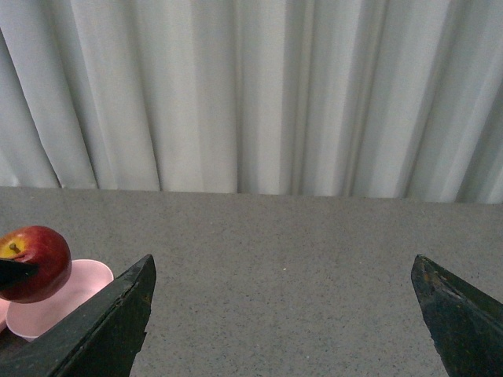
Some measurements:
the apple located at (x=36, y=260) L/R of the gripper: left
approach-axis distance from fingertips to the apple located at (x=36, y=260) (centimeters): 14.5
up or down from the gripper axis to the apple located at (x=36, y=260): down
